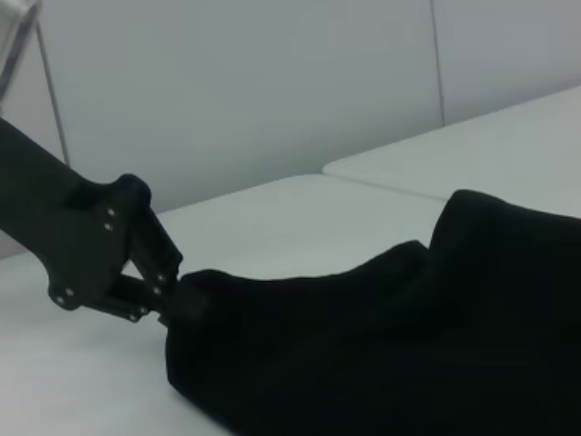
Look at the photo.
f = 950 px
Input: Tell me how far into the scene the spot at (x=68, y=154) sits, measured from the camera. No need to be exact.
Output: 32 inches
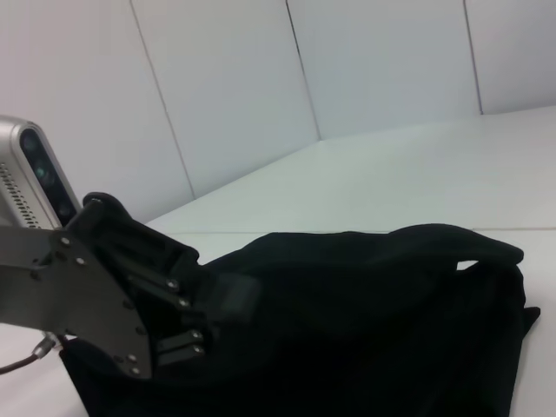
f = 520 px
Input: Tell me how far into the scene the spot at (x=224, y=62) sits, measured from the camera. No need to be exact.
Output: 43 inches
